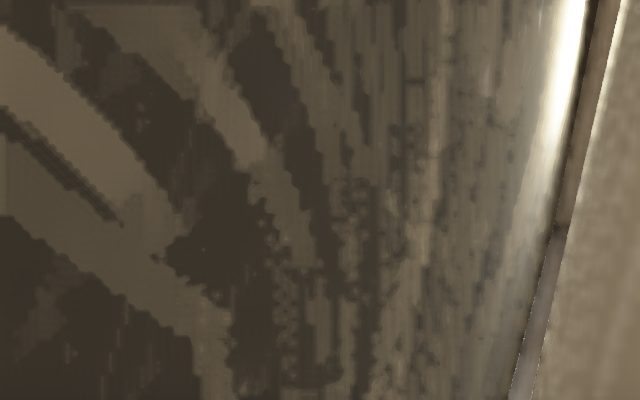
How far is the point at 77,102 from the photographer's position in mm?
76

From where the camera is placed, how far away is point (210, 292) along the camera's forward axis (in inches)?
4.53

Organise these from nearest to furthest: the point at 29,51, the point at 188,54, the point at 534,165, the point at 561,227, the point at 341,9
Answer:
the point at 29,51
the point at 188,54
the point at 341,9
the point at 534,165
the point at 561,227

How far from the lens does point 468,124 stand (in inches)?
12.63

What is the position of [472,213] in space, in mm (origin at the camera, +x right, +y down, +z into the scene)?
(159, 14, 399)

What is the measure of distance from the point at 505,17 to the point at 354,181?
29.0 centimetres

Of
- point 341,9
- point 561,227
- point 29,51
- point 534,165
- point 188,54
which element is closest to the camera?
point 29,51

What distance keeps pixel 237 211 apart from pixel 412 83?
137 mm

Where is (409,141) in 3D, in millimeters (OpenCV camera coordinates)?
(52, -34, 222)

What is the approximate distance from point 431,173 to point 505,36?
20.5 centimetres

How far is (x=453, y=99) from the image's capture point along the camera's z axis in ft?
0.901

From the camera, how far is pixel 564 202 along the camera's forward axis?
100.23 inches

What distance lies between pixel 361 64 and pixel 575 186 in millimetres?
2802

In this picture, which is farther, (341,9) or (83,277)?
(341,9)

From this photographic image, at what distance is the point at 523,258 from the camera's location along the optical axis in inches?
41.05

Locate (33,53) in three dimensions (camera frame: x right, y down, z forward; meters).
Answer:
(-0.051, -0.026, 0.069)

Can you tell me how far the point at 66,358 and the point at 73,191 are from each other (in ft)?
0.121

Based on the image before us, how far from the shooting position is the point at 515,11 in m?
0.388

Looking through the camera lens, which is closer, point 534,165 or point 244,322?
point 244,322

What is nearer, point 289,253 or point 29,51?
point 29,51

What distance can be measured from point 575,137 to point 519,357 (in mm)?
1330

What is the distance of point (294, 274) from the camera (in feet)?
0.492

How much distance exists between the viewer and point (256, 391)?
0.472 ft
